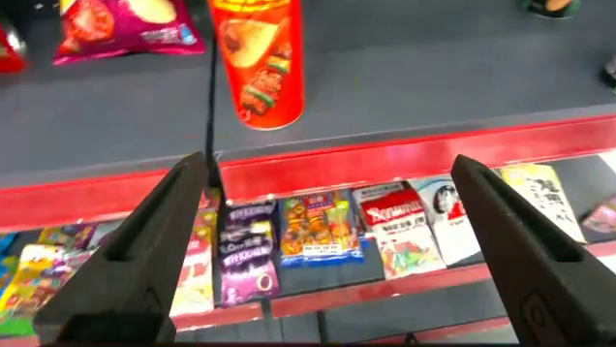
Point (539, 63) is at a depth of 32.7cm.
Measured from the camera, point (445, 87) is 30.4cm away.
Comparing point (32, 288) with point (389, 149), the nearer to the camera is point (389, 149).
